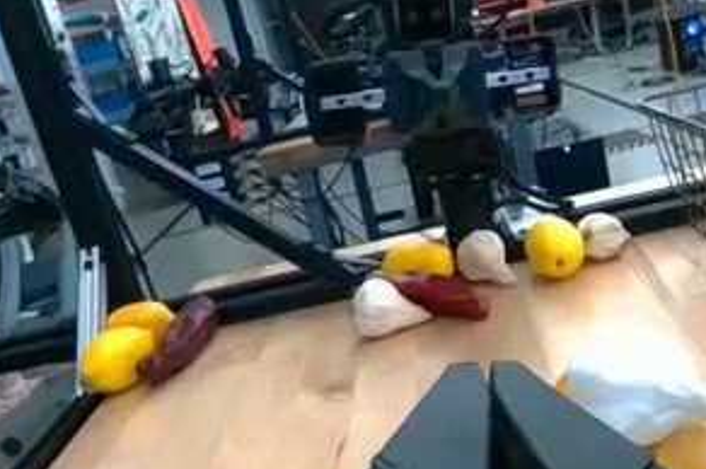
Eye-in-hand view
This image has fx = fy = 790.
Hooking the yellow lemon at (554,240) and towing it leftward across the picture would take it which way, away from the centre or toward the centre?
toward the centre
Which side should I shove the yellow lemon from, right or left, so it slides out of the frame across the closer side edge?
left
